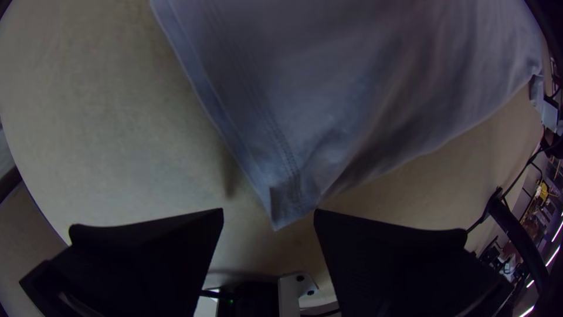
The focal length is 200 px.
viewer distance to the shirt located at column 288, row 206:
4.9 in
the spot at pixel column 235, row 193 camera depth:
4.7 in
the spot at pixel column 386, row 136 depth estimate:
4.1 in
